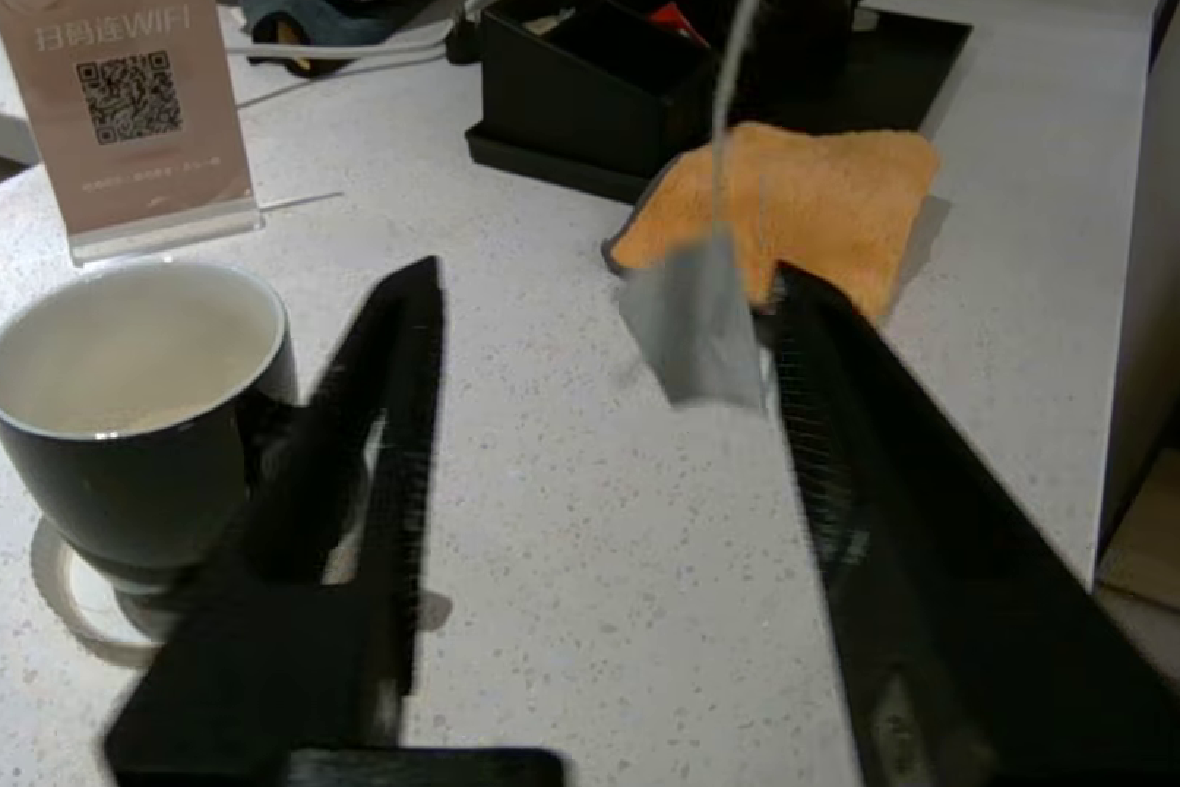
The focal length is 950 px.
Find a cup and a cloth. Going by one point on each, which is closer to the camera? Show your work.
Cup: pixel (138, 372), depth ≈ 32.2 cm
Cloth: pixel (826, 192), depth ≈ 48.7 cm
Comparison: 32.2 < 48.7
Answer: cup
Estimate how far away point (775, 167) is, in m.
0.511
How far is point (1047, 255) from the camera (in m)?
0.502
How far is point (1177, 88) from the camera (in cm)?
80.3
